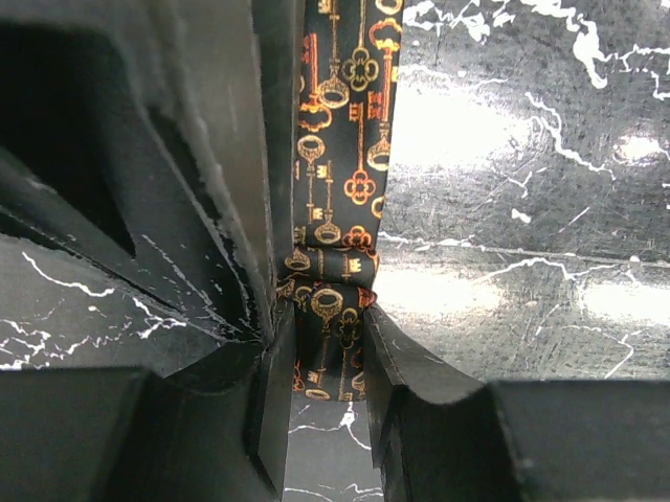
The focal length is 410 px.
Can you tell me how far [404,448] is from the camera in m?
0.07

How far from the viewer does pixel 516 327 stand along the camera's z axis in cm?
17.0

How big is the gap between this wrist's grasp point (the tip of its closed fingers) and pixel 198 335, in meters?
0.05

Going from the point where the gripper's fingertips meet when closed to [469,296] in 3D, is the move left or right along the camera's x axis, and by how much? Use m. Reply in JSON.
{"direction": "right", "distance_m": 0.055}

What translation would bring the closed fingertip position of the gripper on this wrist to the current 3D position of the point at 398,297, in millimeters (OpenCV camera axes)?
(26, -2, 12)

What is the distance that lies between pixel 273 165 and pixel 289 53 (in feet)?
0.08

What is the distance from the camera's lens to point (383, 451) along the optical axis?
0.10 metres

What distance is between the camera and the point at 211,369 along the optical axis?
80 millimetres

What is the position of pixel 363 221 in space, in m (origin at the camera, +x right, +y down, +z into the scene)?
(0.010, -0.012, 0.147)

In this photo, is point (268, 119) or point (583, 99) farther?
point (583, 99)

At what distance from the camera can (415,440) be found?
0.208 feet

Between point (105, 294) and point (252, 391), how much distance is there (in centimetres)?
10.8

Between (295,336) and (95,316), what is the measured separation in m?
0.08

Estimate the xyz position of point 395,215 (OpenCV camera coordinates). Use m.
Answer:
(0.022, -0.015, 0.153)

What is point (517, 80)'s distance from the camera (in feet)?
0.47

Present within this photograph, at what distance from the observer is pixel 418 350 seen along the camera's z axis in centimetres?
9.4

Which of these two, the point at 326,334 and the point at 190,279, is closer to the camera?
the point at 190,279

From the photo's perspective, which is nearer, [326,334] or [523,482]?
[523,482]

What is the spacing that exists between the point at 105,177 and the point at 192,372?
4.1 cm

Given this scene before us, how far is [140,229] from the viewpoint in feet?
0.20

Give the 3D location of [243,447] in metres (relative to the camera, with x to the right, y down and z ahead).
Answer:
(-0.015, 0.030, 0.064)

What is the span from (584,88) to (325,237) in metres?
0.11

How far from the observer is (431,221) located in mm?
155

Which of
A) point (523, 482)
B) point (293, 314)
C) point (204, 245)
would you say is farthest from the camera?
point (293, 314)

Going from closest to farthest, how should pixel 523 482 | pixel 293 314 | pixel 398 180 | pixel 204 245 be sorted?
pixel 523 482
pixel 204 245
pixel 293 314
pixel 398 180

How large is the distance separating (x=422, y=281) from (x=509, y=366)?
0.186ft

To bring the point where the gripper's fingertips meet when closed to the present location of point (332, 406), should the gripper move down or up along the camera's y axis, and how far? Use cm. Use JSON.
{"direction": "down", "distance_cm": 4.4}
